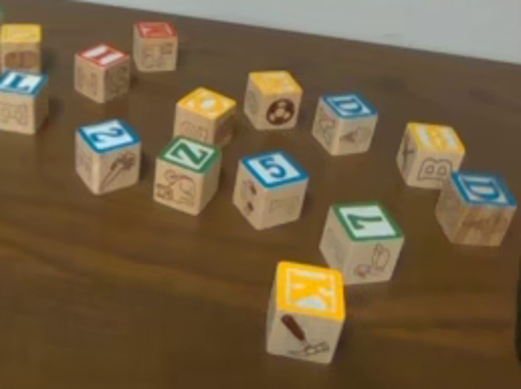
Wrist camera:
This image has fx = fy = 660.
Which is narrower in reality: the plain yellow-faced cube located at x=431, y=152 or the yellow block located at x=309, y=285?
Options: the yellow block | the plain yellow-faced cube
the yellow block
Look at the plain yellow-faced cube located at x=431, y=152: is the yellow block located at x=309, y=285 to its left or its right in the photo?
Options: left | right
left
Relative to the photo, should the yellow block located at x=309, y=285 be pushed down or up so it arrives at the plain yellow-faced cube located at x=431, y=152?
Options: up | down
up
